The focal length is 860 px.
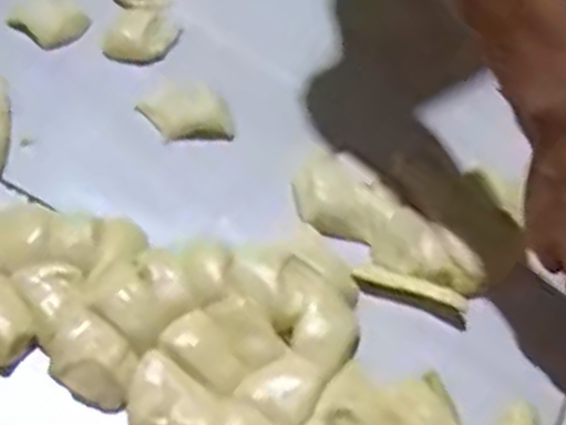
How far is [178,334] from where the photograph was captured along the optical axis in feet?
1.600

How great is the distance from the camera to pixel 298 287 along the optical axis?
20.56 inches

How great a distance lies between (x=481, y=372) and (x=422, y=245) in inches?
3.29

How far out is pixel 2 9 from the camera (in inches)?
24.90

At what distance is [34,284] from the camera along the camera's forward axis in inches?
19.25

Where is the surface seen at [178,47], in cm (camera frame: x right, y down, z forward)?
(-8.0, -12.6, 64.9)

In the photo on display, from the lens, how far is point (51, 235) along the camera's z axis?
510mm

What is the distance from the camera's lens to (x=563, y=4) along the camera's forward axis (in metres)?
0.455

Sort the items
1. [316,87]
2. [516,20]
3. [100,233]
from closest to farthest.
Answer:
1. [516,20]
2. [100,233]
3. [316,87]

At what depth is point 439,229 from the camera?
0.566 meters

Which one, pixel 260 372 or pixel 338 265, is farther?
pixel 338 265

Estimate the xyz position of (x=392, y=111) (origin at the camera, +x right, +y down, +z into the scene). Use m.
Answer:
(0.076, -0.071, 0.608)

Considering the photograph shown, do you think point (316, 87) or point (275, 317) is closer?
point (275, 317)

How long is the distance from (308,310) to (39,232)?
0.549ft

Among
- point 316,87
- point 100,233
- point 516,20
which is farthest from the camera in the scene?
point 316,87

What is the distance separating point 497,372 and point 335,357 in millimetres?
103

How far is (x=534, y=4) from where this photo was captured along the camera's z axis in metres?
0.456

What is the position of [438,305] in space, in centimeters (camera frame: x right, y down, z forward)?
(9.3, 5.6, 53.5)

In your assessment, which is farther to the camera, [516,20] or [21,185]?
[21,185]

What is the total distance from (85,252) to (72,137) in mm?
112

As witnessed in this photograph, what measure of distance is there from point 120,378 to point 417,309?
0.613 feet

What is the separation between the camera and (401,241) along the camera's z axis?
552 mm

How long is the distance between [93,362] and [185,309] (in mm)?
60
